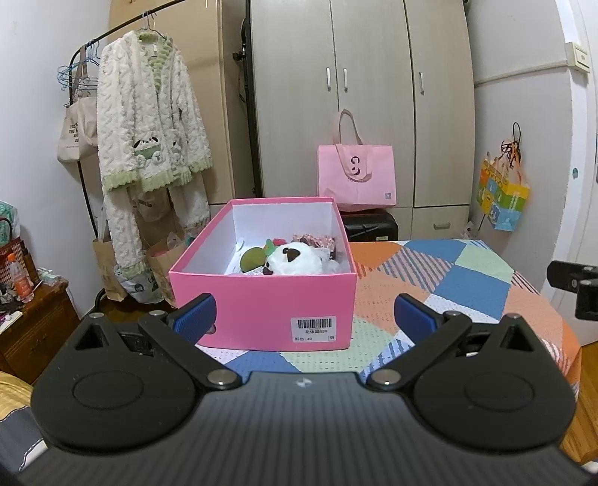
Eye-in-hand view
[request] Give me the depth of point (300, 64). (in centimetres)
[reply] 102.2 cm
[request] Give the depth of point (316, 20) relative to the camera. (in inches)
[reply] 37.1 in
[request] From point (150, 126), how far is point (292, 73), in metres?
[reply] 0.611 m
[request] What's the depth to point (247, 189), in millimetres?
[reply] 1445 mm
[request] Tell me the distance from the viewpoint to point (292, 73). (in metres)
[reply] 1.035 m
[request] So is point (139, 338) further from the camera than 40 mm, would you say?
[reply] Yes
